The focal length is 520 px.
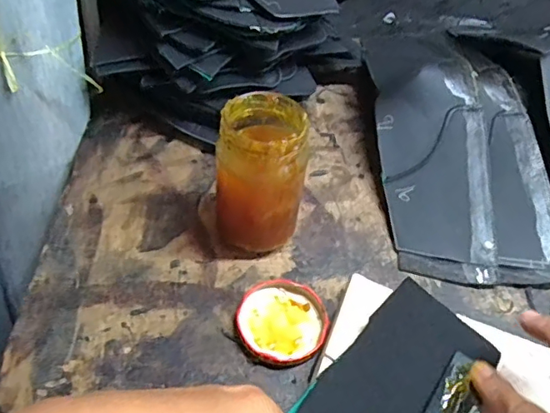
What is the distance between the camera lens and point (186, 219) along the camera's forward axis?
40.2cm

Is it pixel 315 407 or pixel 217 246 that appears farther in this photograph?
pixel 217 246

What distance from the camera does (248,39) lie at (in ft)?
1.392

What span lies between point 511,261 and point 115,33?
1.258 feet

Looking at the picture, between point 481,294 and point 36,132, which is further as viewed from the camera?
point 36,132

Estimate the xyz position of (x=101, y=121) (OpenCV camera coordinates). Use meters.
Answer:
(-0.158, -0.077, 0.470)

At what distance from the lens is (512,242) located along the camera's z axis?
39.4 centimetres

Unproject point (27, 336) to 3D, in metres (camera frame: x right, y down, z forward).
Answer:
(-0.156, 0.082, 0.326)

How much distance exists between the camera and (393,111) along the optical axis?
17.43 inches

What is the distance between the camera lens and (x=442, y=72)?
44.3 centimetres

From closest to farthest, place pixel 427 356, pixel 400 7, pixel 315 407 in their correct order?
pixel 315 407, pixel 427 356, pixel 400 7

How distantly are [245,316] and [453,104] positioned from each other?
0.818 feet

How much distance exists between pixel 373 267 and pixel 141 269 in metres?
0.171

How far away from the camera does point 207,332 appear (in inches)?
13.48

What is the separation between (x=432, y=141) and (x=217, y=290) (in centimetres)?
21.4

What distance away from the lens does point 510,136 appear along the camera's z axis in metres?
0.436

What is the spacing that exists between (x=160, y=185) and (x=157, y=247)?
0.064 m

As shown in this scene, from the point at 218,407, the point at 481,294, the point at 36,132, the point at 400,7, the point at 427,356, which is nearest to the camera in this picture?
the point at 218,407

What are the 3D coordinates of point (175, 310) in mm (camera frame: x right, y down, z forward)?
(-68, 71, 351)

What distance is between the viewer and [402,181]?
1.385 feet

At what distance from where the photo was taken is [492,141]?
16.97 inches

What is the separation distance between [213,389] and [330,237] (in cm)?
22.2

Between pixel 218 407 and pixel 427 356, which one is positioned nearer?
pixel 218 407
